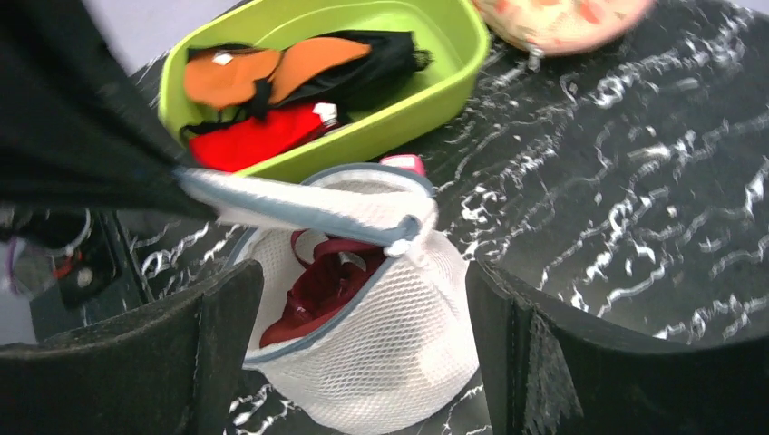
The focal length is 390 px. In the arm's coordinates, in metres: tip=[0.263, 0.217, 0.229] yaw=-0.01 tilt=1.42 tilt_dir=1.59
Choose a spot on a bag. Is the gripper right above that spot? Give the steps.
Bag: at (374, 371)
Where the gripper would land: (390, 311)
Error right in the image: about -0.016 m
Error up in the image: about -0.021 m
Image right, in the arm's axes = (cos(yaw), sin(yaw)) = (cos(-0.01), sin(-0.01)) = (1.000, -0.010)
Image up, in the arm's axes = (-sin(yaw), cos(yaw)) = (0.010, 1.000)
Move = error right * image right + error up * image up = -0.016 * (1.000, -0.010) + (-0.021) * (0.010, 1.000) = (-0.016, -0.021) m
New position = tip + move = (0.263, 0.217) + (-0.016, -0.021) = (0.247, 0.196) m
Distance to move = sqrt((-0.016)^2 + (-0.021)^2) = 0.026 m
Lined up (within 0.02 m)? 0.026 >= 0.02, so no
